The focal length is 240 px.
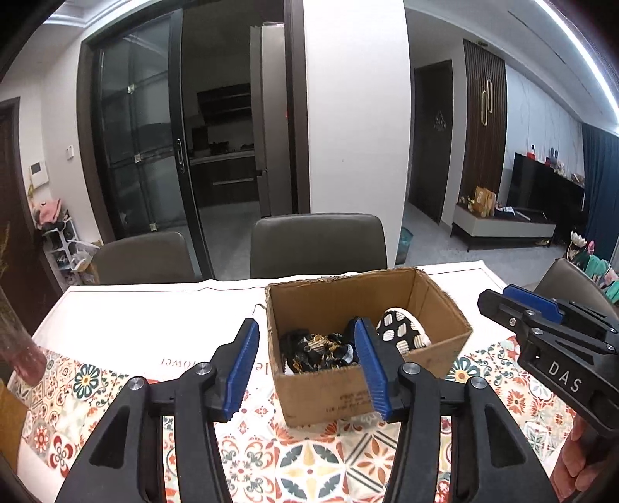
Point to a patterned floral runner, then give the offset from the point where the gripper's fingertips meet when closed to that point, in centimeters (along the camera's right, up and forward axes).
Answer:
(310, 457), offset (0.5, -22.0, 10.6)

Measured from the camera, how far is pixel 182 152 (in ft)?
3.814

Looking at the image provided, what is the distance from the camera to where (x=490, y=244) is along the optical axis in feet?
6.689

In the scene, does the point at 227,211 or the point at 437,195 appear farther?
the point at 227,211

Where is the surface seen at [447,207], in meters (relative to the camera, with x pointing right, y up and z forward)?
(1.651, 0.651, 2.384)

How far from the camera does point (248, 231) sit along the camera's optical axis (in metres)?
2.521

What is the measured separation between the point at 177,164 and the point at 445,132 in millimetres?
2774

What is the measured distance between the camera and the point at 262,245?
625mm

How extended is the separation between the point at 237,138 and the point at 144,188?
2173 mm

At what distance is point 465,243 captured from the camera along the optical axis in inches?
86.10

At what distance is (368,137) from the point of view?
1.140 meters

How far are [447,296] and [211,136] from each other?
3.640m

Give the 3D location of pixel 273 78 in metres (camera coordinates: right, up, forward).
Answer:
(-0.194, 1.080, 1.078)

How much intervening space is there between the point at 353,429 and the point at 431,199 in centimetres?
311.0

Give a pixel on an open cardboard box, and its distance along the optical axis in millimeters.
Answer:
[348, 395], 231 millimeters

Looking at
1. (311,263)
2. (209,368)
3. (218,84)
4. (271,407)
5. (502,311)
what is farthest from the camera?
(218,84)

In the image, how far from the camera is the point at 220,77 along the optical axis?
91.80 inches

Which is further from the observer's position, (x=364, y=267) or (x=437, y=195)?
(x=437, y=195)

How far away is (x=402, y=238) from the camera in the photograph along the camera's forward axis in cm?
178.7
